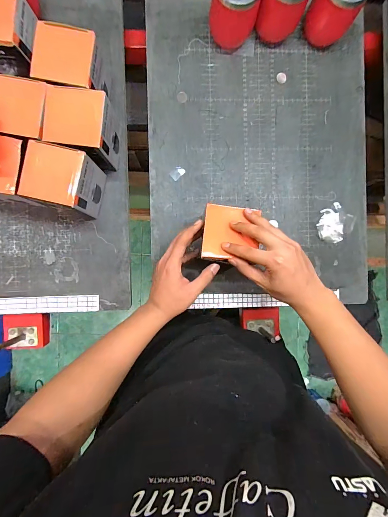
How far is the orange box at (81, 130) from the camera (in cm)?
49.1
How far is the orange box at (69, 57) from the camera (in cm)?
49.3
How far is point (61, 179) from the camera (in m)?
0.453
